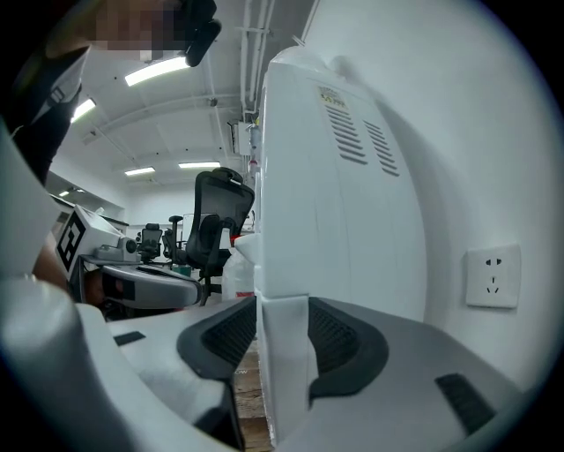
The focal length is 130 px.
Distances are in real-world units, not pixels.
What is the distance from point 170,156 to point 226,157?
1.895 meters

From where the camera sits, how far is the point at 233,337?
0.071 meters

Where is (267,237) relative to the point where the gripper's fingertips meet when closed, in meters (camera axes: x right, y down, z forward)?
(-0.006, -0.048, 0.008)

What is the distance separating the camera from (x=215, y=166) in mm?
3260

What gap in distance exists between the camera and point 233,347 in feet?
0.227

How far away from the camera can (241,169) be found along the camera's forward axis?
13.682ft

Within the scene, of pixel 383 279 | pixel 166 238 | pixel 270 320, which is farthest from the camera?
pixel 166 238

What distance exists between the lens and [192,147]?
306.3cm

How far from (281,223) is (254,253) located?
0.164 ft

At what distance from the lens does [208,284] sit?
3.291 feet

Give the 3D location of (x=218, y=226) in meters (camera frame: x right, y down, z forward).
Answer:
(-0.472, -0.032, 0.918)

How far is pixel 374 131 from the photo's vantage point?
7.20 inches

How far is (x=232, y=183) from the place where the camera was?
0.923 metres

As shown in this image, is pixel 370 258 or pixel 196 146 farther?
pixel 196 146

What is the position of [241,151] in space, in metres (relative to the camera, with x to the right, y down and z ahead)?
(-0.987, -1.934, 2.882)

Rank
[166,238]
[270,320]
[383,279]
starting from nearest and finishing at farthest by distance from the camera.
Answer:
[270,320], [383,279], [166,238]

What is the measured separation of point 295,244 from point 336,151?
0.128m

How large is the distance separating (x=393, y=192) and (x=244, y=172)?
15.525ft

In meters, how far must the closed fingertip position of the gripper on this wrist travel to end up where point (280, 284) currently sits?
0.009

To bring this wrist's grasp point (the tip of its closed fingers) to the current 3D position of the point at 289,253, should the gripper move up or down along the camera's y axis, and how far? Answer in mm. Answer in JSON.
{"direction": "up", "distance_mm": 33}

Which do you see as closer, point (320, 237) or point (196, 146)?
point (320, 237)

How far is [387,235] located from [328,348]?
146 mm

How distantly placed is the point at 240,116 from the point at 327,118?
125.26 inches

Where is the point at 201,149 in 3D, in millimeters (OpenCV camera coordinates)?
(-2395, -2399, 3212)

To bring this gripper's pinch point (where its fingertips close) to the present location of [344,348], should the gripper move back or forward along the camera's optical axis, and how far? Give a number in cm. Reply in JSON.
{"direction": "back", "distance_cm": 5.1}

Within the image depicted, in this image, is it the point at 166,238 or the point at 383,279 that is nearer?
the point at 383,279

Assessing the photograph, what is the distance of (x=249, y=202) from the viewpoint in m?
1.132
